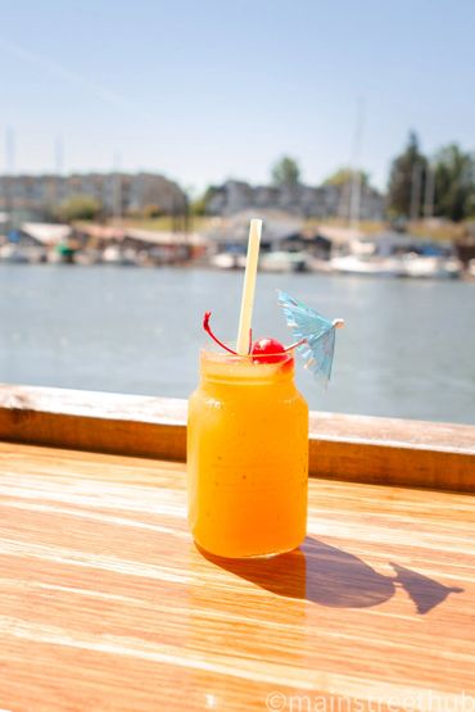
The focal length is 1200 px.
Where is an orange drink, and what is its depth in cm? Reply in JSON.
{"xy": [247, 457], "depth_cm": 75.4}
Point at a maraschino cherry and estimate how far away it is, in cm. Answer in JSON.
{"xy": [254, 349], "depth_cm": 76.0}
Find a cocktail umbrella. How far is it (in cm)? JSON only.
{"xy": [311, 335], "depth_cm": 76.1}
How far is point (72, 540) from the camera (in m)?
0.791
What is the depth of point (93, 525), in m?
0.823
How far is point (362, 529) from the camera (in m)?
0.831
